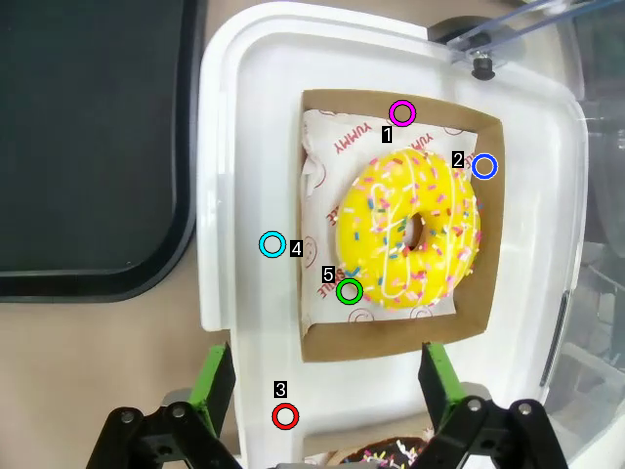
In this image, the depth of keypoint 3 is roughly 0.219 m.
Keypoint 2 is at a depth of 0.205 m.
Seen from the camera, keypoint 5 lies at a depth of 0.212 m.
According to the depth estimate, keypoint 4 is 0.195 m from the camera.
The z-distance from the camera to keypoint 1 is 0.192 m.
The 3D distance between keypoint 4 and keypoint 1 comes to 0.108 m.
